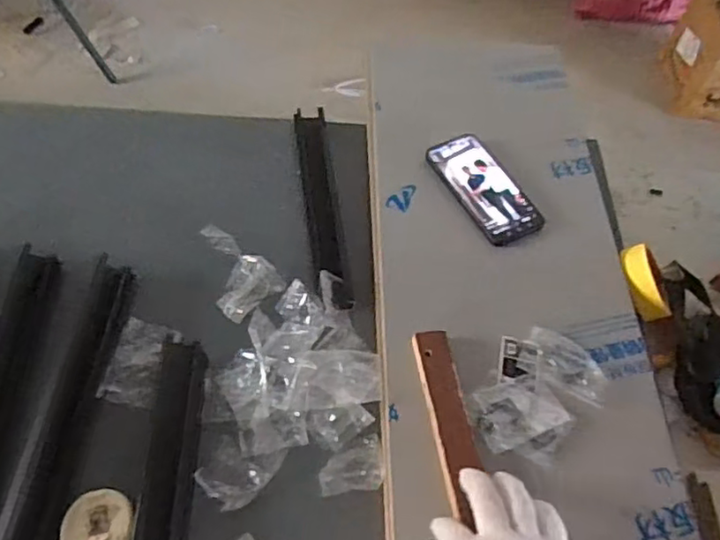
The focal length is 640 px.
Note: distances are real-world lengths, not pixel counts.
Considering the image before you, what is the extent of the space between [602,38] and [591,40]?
38mm

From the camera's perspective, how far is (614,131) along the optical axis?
210.1 centimetres

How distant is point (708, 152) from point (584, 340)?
160.4 cm

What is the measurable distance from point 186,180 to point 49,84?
141.4 centimetres

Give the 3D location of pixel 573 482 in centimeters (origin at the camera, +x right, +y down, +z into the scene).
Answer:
(20.0, 20.0, 61.7)

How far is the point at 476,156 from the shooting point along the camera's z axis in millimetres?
816

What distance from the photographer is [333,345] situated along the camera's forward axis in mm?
719

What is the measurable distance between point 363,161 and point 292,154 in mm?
95

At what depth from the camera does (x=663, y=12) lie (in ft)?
6.751

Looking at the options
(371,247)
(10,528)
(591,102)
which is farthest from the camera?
(591,102)

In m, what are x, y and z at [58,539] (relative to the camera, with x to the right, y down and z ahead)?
(-0.276, 0.247, 0.570)

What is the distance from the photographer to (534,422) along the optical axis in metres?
0.641

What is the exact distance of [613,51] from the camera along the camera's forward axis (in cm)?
211.2

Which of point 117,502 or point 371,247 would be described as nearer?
point 117,502

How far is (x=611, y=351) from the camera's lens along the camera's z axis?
27.38 inches

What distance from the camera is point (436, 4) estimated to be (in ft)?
7.779

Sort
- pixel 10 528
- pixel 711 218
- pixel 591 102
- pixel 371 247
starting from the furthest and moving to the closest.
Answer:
pixel 591 102 > pixel 711 218 > pixel 371 247 > pixel 10 528

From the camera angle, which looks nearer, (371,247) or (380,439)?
(380,439)

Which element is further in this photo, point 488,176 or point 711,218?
point 711,218

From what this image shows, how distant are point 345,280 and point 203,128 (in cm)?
29.9

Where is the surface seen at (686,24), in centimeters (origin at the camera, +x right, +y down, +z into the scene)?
(94.8, -71.6, 193.1)

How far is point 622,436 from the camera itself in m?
0.645

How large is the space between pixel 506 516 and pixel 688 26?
1.842 m
